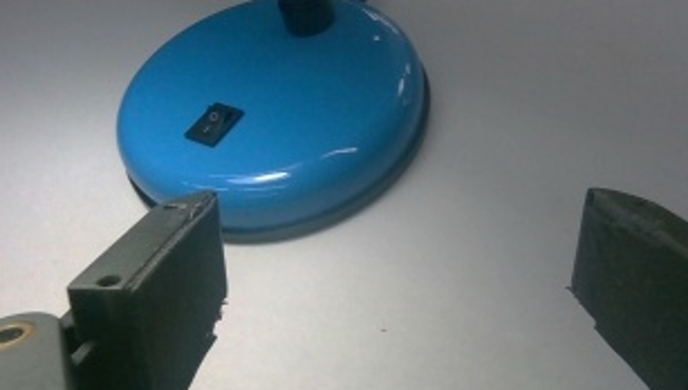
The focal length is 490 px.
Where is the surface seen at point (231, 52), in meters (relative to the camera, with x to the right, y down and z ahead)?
(-0.051, -0.065, 0.230)

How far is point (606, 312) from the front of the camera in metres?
0.087

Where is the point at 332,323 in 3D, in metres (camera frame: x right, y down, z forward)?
(-0.004, 0.045, 0.166)

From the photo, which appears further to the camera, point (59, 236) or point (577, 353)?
point (59, 236)

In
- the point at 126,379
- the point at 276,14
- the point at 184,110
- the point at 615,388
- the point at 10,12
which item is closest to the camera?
the point at 126,379

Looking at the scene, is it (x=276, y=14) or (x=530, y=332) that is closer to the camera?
(x=530, y=332)

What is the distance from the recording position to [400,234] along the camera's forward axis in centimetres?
18.4

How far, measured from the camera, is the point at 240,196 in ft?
0.602

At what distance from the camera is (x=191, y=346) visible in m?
0.082

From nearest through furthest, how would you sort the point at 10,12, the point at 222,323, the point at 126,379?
the point at 126,379 → the point at 222,323 → the point at 10,12

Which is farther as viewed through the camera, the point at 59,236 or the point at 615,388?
the point at 59,236

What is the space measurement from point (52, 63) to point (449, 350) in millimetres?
281

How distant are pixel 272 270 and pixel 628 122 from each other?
0.158 meters

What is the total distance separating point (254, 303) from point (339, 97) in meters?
0.089

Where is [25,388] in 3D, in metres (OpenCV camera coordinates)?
(-0.036, 0.022, 0.056)

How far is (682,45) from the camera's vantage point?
0.224 m

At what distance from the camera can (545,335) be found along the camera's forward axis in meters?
0.152

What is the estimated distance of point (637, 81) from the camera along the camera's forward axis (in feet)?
0.701

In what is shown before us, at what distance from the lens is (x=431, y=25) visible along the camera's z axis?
0.862 ft

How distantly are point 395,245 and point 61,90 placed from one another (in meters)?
0.214

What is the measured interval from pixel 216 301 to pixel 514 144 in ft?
0.497

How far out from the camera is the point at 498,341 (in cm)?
15.3

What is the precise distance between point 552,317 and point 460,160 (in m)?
0.075
